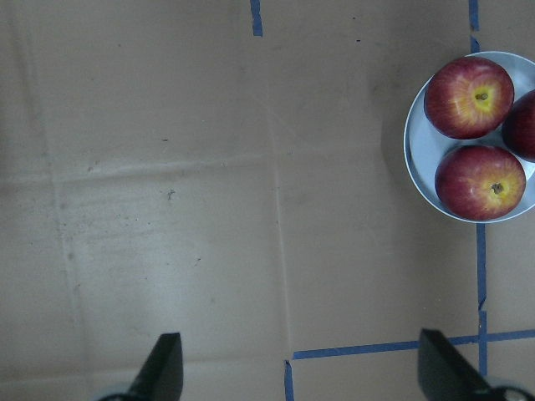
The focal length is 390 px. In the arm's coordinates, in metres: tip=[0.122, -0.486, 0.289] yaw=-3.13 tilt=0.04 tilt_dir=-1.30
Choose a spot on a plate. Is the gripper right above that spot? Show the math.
Plate: at (426, 145)
Spot straight below the gripper: (283, 236)
Gap right in the picture ~ 0.161 m
Gap up in the picture ~ 0.101 m
Picture right, in the arm's axes = (cos(yaw), sin(yaw)) = (cos(-3.13), sin(-3.13)) = (-1.000, -0.012)
Picture up, in the arm's axes = (-sin(yaw), cos(yaw)) = (0.012, -1.000)
Move = gap right * picture right + gap up * picture up = 0.161 * (-1.000, -0.012) + 0.101 * (0.012, -1.000) = (-0.160, -0.103) m
Goal = tip + move = (0.122, -0.486) + (-0.160, -0.103) = (-0.038, -0.589) m
Distance to move = sqrt((-0.160)**2 + (-0.103)**2) = 0.190 m
Lined up (within 0.02 m)? 0.190 >= 0.02, so no
